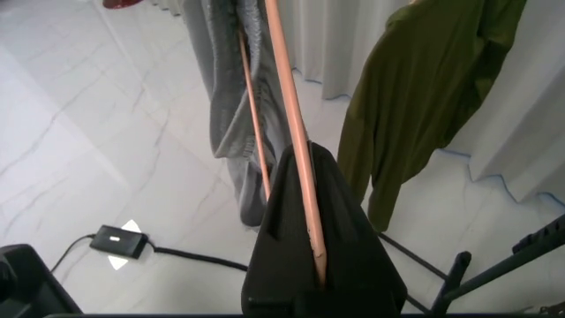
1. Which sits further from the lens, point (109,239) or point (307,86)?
Point (307,86).
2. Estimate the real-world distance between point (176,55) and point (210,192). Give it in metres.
Approx. 1.26 m.
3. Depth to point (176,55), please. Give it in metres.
Approx. 2.08 m.
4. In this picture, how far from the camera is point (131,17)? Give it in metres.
Approx. 2.52 m.
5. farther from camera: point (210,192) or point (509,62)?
Point (210,192).
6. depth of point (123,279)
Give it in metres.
Approx. 1.11 m.
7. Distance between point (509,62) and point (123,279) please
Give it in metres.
Approx. 1.59 m.
